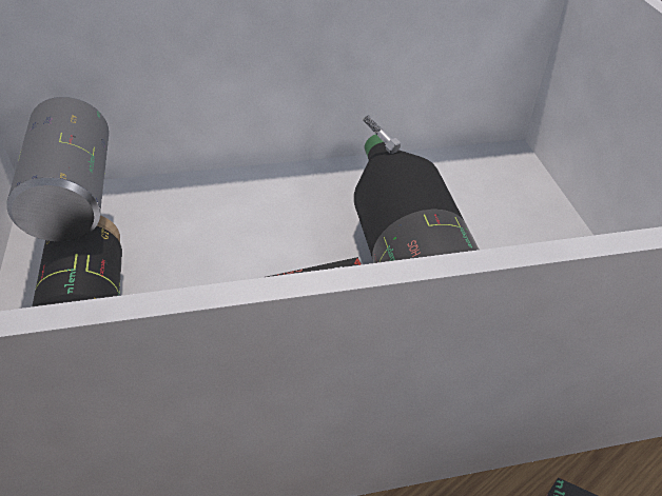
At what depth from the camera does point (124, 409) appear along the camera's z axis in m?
0.294

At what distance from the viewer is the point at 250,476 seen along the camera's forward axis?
369 millimetres

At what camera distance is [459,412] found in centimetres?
36.4

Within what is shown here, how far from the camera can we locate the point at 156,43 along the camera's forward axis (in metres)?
0.566

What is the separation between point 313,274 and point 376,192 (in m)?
0.277

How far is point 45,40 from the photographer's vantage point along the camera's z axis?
1.789ft

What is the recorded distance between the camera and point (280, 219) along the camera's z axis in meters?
0.619

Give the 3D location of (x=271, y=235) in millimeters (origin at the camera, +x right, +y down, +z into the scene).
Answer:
(-59, -13, 602)

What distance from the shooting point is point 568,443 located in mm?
431

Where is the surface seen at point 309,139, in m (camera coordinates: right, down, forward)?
(-0.024, -0.121, 0.672)

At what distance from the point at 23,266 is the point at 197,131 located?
21.4 cm

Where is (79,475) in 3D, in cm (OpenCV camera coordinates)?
(-13.5, 12.3, 32.9)

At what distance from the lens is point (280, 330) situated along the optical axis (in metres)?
0.275

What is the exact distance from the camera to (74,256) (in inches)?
19.24

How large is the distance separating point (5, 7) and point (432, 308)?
46.3cm

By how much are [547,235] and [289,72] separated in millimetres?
310

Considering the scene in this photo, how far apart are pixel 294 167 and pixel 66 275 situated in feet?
0.940
